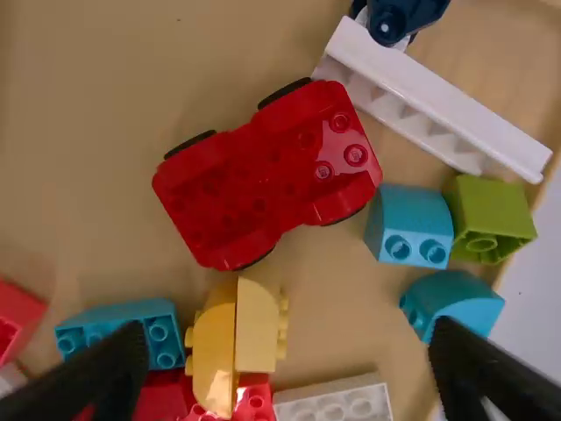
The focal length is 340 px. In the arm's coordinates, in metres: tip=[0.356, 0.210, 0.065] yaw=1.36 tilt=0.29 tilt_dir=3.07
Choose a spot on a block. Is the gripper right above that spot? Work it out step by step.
Block: pixel (409, 230)
Going straight down, the gripper lands at: (296, 247)
Gap right in the image: about 0.052 m
Gap up in the image: about 0.017 m
Image right, in the arm's axes = (cos(yaw), sin(yaw)) = (cos(1.36), sin(1.36)) = (0.209, 0.978)
Image up, in the arm's axes = (-sin(yaw), cos(yaw)) = (-0.978, 0.209)
Move = gap right * image right + gap up * image up = 0.052 * (0.209, 0.978) + 0.017 * (-0.978, 0.209) = (-0.006, 0.054) m
Goal = tip + move = (0.356, 0.210) + (-0.006, 0.054) = (0.350, 0.264) m
Distance to move = sqrt((-0.006)^2 + 0.054^2) = 0.054 m
Lined up (within 0.02 m)? 0.054 >= 0.02, so no
